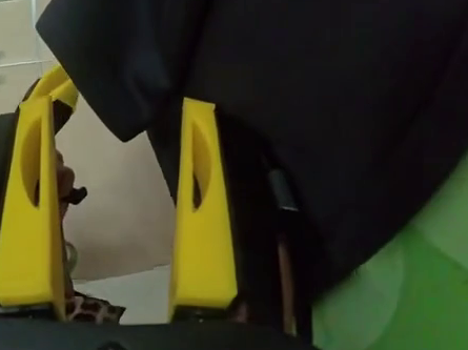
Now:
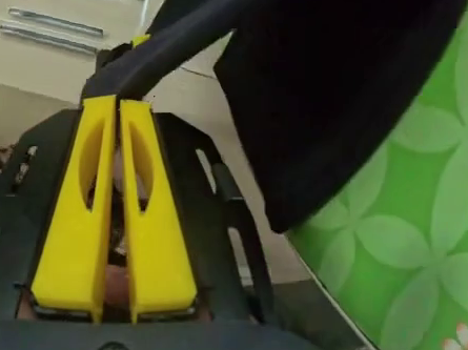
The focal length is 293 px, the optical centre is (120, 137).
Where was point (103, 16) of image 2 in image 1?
out of view
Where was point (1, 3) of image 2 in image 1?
out of view
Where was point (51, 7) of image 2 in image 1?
out of view
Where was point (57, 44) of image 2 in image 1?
out of view
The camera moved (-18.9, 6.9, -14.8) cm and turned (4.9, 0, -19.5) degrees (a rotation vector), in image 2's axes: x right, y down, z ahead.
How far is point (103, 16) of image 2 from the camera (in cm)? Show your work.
Same point in image 1: out of view, so can't triangulate
Estimated depth ≈ 90.9 cm
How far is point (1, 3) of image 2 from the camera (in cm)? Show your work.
Same point in image 1: out of view, so can't triangulate
Estimated depth ≈ 82.1 cm
